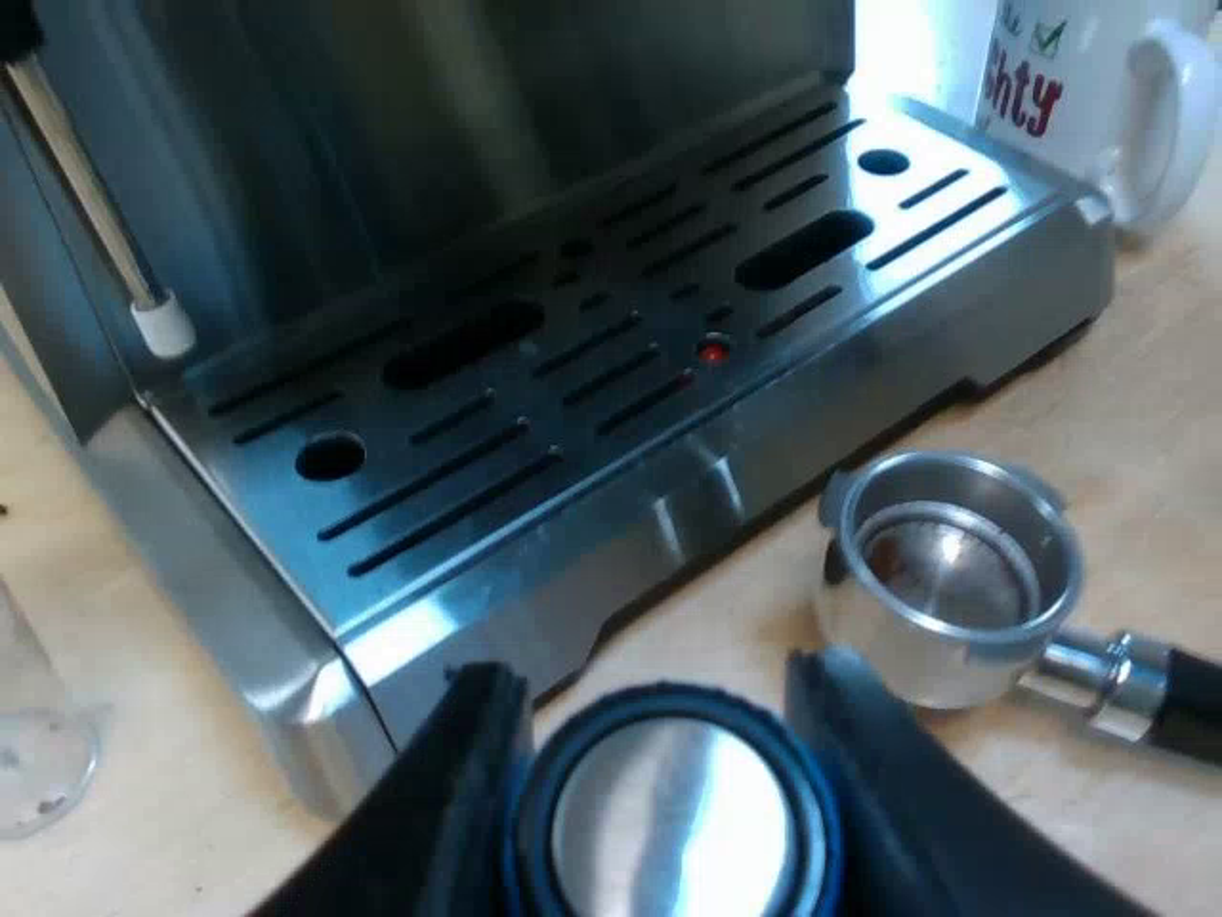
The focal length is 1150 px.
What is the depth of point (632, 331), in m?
0.354
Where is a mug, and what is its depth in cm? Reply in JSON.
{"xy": [1098, 96], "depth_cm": 44.2}
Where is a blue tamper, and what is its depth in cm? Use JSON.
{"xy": [678, 812], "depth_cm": 8.8}
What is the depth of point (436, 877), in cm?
7.9
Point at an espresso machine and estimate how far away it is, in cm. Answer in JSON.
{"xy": [631, 363], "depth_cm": 34.5}
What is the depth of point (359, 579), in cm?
29.0
